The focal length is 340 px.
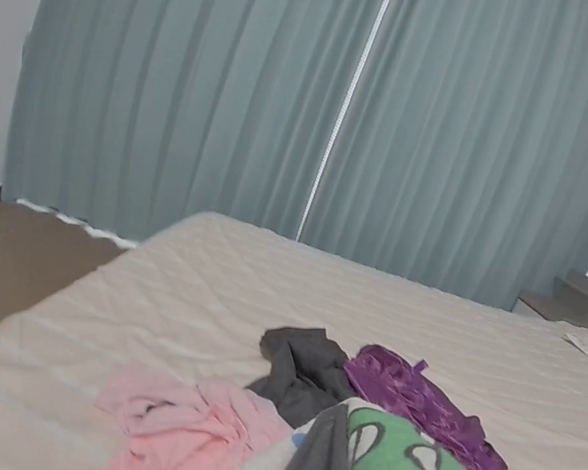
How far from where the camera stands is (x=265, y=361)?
54.7 centimetres

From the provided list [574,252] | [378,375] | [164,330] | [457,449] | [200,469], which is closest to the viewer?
[200,469]

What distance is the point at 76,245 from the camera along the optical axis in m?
1.53

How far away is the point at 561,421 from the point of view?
549mm

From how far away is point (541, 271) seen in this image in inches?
60.29

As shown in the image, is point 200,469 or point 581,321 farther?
point 581,321

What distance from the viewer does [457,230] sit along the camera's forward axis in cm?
147.1

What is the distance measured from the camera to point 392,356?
0.49m

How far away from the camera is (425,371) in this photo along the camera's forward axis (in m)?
0.65

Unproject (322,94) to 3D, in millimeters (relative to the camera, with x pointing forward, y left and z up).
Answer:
(1373, -108, 595)

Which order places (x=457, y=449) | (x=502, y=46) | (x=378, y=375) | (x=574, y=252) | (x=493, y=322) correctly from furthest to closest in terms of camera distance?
(x=574, y=252), (x=502, y=46), (x=493, y=322), (x=378, y=375), (x=457, y=449)

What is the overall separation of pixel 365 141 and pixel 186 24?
0.96m

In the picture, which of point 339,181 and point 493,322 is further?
point 339,181

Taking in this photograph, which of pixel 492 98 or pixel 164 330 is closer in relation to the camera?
pixel 164 330

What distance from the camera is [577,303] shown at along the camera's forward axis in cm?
140.0

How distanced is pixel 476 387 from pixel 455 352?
0.491ft

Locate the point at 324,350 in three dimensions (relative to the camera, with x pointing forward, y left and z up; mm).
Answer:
(459, -40, -162)

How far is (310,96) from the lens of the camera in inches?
54.02

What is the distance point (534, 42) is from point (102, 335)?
190.8 centimetres

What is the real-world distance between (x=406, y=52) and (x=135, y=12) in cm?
125.3

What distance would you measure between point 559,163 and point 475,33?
0.77 m

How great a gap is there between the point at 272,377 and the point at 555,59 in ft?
5.95

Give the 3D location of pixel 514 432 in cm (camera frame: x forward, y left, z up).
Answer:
(49.8, -40.7, -38.2)
